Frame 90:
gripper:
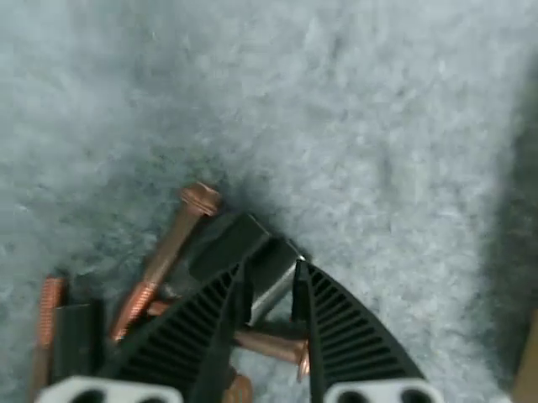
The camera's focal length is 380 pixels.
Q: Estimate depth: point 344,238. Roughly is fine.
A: 0.16 m.
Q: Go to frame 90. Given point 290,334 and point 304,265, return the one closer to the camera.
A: Point 304,265.
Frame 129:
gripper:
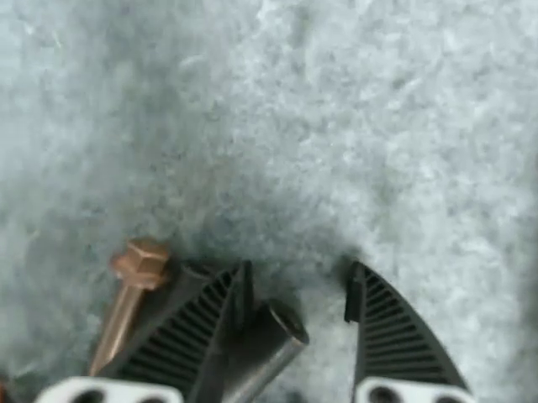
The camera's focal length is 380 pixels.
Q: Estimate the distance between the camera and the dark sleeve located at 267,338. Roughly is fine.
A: 0.11 m.
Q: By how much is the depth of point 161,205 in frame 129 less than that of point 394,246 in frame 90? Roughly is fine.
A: 0.03 m.
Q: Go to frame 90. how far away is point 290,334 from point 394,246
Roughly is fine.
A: 0.06 m.
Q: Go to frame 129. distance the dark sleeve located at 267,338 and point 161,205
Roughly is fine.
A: 0.05 m.
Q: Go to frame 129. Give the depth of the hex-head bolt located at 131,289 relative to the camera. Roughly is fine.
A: 0.12 m.
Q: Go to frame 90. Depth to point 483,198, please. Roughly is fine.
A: 0.16 m.
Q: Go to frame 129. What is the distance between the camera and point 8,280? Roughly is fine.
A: 0.13 m.
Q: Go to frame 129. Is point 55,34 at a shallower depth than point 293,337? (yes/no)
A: No.
